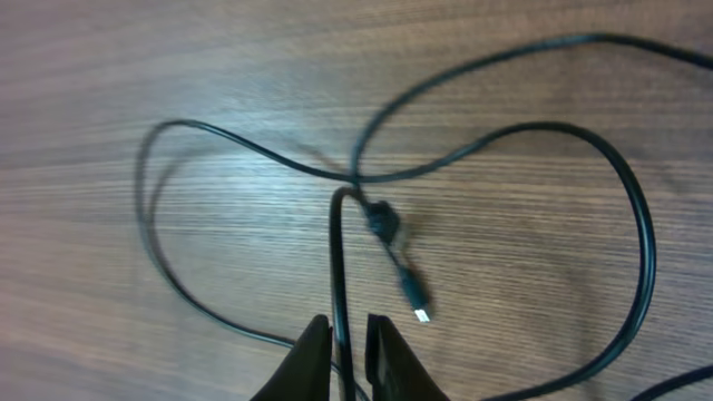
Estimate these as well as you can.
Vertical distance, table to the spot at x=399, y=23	0.000 m
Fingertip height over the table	0.090 m
